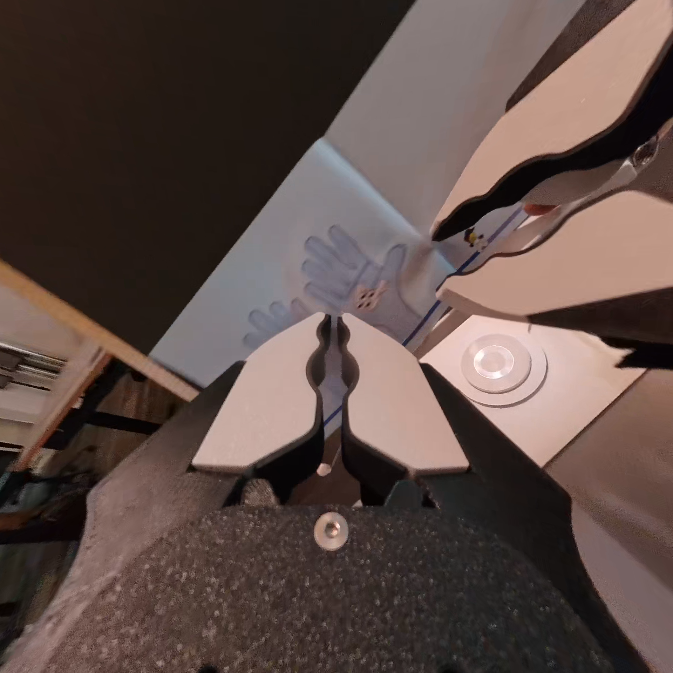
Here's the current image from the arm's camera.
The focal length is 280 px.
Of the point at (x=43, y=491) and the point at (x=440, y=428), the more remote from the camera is the point at (x=43, y=491).
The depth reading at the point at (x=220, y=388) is 8cm.
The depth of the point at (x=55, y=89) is 11cm.
